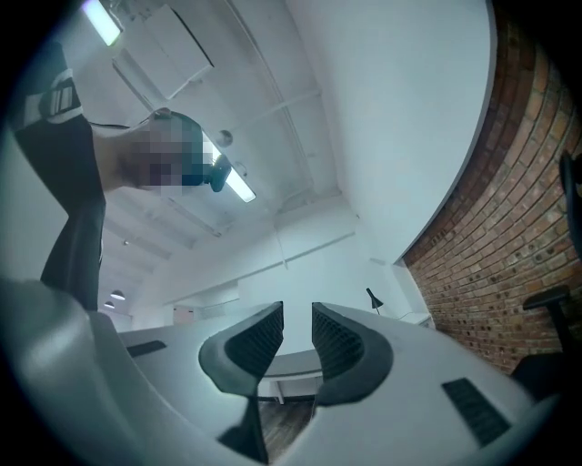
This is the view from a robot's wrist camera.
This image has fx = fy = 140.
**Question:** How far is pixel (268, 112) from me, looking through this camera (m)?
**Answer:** From the viewpoint of this photo, pixel (268, 112) is 1.21m away.

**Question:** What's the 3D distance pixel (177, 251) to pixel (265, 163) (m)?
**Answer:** As the crow flies, pixel (177, 251) to pixel (265, 163) is 3.61m.

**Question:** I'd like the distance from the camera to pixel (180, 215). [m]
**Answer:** The z-distance from the camera to pixel (180, 215) is 2.28m.

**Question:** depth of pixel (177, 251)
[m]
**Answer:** Pixel (177, 251) lies at roughly 3.22m from the camera.

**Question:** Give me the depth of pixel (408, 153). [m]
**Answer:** The camera is separated from pixel (408, 153) by 0.61m.

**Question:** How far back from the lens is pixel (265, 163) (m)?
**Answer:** Pixel (265, 163) sits 1.80m from the camera.

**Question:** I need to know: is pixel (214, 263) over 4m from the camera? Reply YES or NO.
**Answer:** NO

